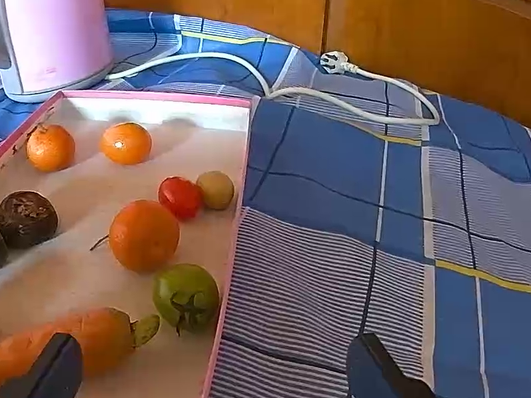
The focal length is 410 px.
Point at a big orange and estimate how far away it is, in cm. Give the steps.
Location: (146, 231)
Opposite edges: (118, 261), (168, 211)
Apparent span = sqrt((168 - 118)^2 + (261 - 211)^2) = 71 px
Physical span ≈ 4.0 cm
Depth = focal length * physical span / apparent span = 410 * 4.0 / 71 = 23.1 cm
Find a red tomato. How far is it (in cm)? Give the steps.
Location: (179, 193)
Opposite edges: (163, 180), (198, 211)
Apparent span = sqrt((198 - 163)^2 + (211 - 180)^2) = 47 px
Physical span ≈ 3.1 cm
Depth = focal length * physical span / apparent span = 410 * 3.1 / 47 = 27.0 cm
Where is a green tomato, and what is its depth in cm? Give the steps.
Location: (186, 298)
Opposite edges: (179, 264), (193, 331)
Apparent span = sqrt((193 - 179)^2 + (331 - 264)^2) = 68 px
Physical span ≈ 3.3 cm
Depth = focal length * physical span / apparent span = 410 * 3.3 / 68 = 19.9 cm
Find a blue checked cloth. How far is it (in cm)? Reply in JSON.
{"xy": [523, 277], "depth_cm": 24.0}
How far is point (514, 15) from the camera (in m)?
0.361
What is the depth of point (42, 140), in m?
0.289
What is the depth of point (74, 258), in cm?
24.2
